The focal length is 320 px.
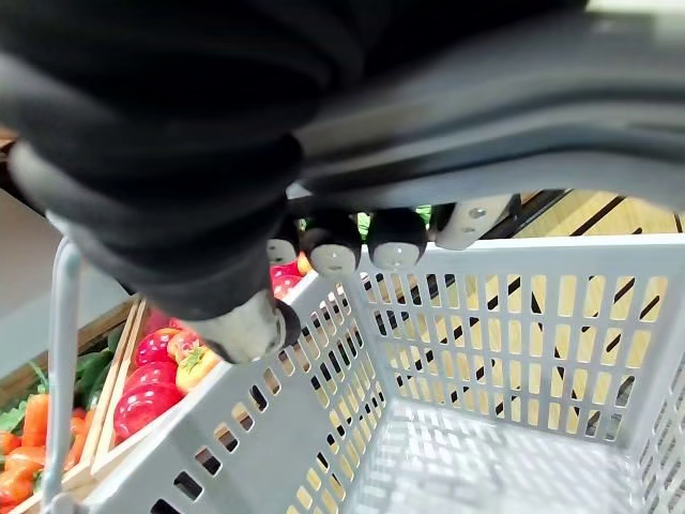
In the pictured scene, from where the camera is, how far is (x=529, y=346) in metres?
0.263

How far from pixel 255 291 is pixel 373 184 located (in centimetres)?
3.9

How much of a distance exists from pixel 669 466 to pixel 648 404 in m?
0.046

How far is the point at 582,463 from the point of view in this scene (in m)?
0.267

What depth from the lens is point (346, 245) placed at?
9.7 cm

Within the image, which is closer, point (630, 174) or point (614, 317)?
point (630, 174)

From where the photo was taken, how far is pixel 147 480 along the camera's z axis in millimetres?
162

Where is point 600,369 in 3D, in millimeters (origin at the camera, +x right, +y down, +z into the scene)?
(201, 75, 241)

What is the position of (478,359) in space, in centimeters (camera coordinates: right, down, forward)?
(13.7, 8.5, 30.6)

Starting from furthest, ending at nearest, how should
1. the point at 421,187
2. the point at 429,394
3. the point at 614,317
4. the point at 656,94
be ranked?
the point at 429,394, the point at 614,317, the point at 421,187, the point at 656,94

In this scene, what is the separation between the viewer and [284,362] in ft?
1.460

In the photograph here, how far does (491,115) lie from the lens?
58 mm

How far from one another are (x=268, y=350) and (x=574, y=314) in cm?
23.3

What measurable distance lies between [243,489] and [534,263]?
0.245m

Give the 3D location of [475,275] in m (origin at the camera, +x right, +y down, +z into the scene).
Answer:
(0.110, 0.005, 0.250)

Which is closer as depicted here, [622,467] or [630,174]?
[630,174]

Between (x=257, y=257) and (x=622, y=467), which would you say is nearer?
(x=257, y=257)

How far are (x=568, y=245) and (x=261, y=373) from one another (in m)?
0.219

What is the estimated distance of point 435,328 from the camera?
11.58 inches

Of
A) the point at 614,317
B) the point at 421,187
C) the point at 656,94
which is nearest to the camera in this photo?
the point at 656,94

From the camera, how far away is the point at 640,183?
62 mm

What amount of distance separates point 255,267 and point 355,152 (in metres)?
0.034

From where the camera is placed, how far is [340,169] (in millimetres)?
77
